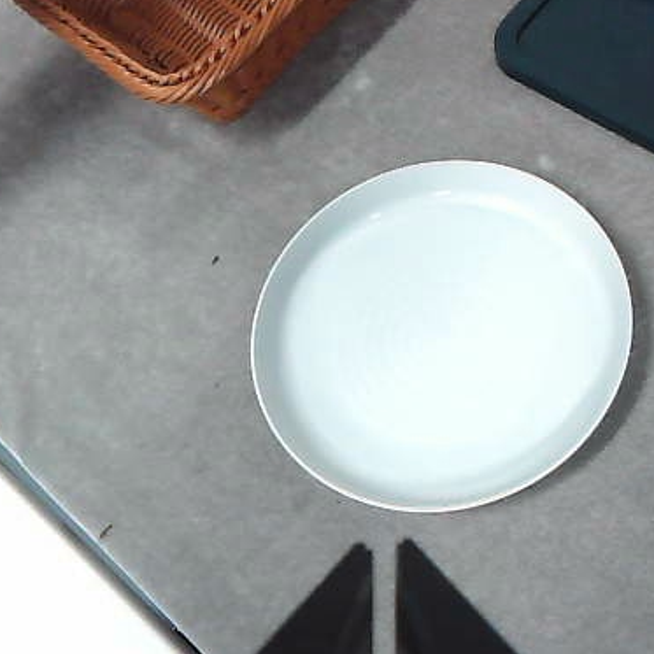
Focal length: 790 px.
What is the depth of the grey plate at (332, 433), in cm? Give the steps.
Actual span ≈ 18.4 cm
Edge pixels: (306, 471), (575, 202)
Span in pixels = √((575 − 306)² + (471 − 202)²) = 380 px
Depth = focal length × actual span ÷ span in pixels = 790 × 18.4 ÷ 380 = 38.3 cm
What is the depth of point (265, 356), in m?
0.403
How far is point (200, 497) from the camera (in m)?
0.397
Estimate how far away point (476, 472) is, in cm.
36.3
